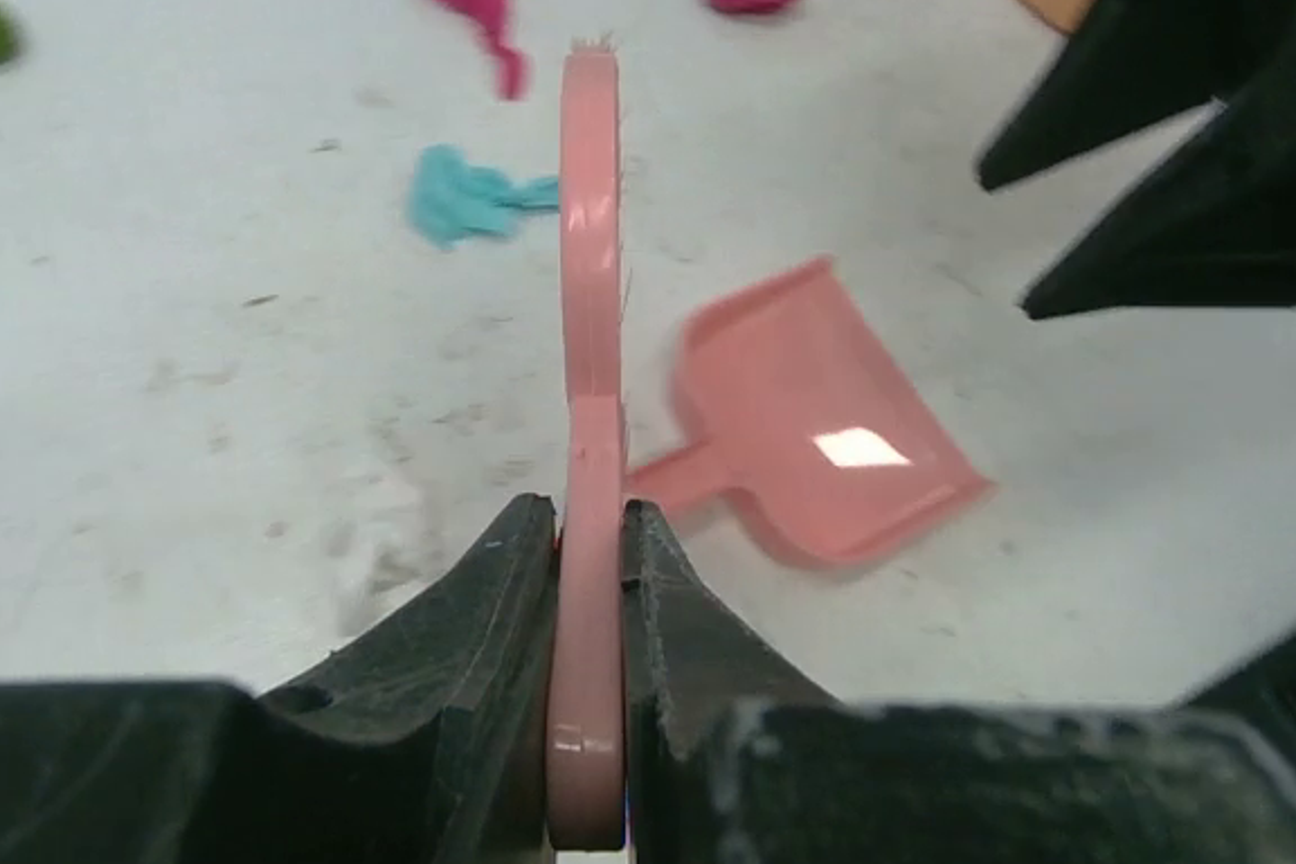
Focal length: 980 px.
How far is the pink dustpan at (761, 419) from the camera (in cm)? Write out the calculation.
Physical size ≈ 14.0 cm
Edges: (690, 320), (862, 560)
Size in the image = √((862 - 690)² + (560 - 320)²) = 295 px
Distance = focal length × physical size / size in the image = 980 × 14.0 / 295 = 46.5 cm
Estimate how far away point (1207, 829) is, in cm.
3.0
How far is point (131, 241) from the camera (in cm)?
44.8
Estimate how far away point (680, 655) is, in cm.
8.3
